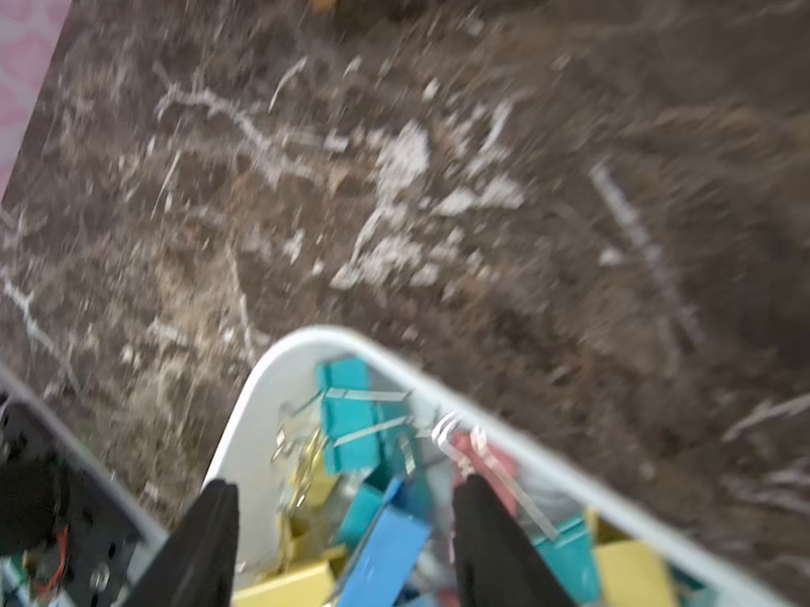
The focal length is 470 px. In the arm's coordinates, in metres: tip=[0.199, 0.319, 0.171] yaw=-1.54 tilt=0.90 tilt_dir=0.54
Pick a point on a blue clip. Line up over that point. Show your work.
Blue clip: at (377, 573)
Where the gripper would land: (502, 442)
Gap right in the picture ≈ -0.046 m
Gap up in the picture ≈ -0.047 m
Picture right, in the arm's axes = (cos(yaw), sin(yaw)) = (cos(-1.54), sin(-1.54)) = (0.031, -1.000)
Picture up, in the arm's axes = (-sin(yaw), cos(yaw)) = (1.000, 0.031)
Move = gap right · picture right + gap up · picture up = -0.046 · (0.031, -1.000) + (-0.047) · (1.000, 0.031) = (-0.048, 0.045) m
Goal = tip + move = (0.199, 0.319) + (-0.048, 0.045) = (0.151, 0.364) m
Length of the move = √((-0.048)² + 0.045²) = 0.066 m
Already lined up (within 0.02 m)? 0.066 ≥ 0.02, so no
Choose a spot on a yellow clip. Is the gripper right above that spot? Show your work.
Yellow clip: at (280, 605)
Where the gripper would land: (502, 442)
Gap right in the picture ≈ -0.094 m
Gap up in the picture ≈ -0.066 m
Picture right, in the arm's axes = (cos(yaw), sin(yaw)) = (cos(-1.54), sin(-1.54)) = (0.031, -1.000)
Picture up, in the arm's axes = (-sin(yaw), cos(yaw)) = (1.000, 0.031)
Move = gap right · picture right + gap up · picture up = -0.094 · (0.031, -1.000) + (-0.066) · (1.000, 0.031) = (-0.069, 0.092) m
Goal = tip + move = (0.199, 0.319) + (-0.069, 0.092) = (0.130, 0.411) m
Length of the move = √((-0.069)² + 0.092²) = 0.115 m
Lined up (within 0.02 m)? 0.115 ≥ 0.02, so no
